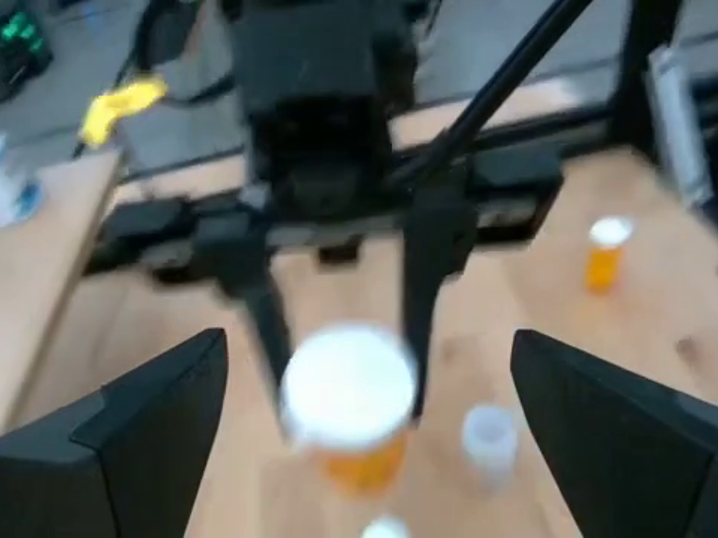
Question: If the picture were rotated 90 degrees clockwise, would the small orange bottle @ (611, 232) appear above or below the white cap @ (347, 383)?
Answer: Below.

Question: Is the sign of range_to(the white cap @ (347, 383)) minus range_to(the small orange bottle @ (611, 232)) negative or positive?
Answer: Negative.

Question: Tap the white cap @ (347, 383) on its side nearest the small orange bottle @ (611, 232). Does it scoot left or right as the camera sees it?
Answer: Left.

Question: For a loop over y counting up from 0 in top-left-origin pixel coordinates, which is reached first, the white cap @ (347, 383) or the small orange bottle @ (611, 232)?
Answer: The small orange bottle.

